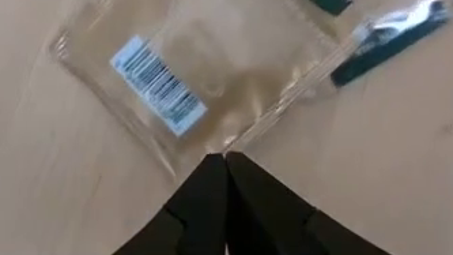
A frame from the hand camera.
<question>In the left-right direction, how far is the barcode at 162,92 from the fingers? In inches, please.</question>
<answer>Left: 0.5 in.</answer>
